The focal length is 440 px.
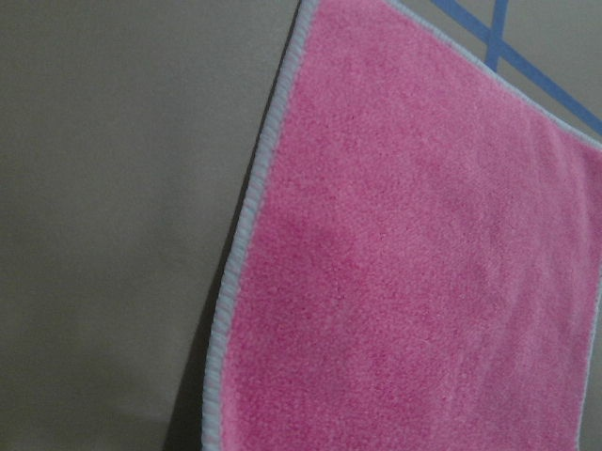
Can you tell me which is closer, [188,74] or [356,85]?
[188,74]

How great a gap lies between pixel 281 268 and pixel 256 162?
0.139ft

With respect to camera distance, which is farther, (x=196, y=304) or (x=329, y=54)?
(x=329, y=54)

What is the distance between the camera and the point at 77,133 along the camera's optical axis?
0.457ft

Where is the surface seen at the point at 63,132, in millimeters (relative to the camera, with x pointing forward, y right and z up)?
(137, -75, 30)

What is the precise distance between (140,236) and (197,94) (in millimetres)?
55

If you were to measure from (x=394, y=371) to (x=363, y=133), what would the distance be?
106 mm

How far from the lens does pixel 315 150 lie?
0.18 m

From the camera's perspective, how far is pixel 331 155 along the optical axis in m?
0.18

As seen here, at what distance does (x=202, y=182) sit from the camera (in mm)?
158

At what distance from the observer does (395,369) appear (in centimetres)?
19.4

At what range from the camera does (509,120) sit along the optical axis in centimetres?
23.6

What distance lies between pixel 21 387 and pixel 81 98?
9.1 centimetres

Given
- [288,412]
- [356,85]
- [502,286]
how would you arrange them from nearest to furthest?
1. [288,412]
2. [356,85]
3. [502,286]

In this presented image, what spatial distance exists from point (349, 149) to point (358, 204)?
0.02 metres

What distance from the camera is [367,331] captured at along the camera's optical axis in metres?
0.19

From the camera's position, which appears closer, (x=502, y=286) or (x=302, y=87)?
(x=302, y=87)

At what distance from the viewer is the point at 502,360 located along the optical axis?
0.23 metres

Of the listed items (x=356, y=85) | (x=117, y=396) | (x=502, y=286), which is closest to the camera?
(x=117, y=396)

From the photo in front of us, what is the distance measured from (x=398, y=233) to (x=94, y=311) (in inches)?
4.98

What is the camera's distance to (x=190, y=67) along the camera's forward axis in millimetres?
157

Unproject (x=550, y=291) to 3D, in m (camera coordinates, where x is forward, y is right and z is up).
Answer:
(0.247, 0.142, -0.037)

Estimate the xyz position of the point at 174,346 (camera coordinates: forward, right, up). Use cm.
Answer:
(15.2, -4.4, -4.1)
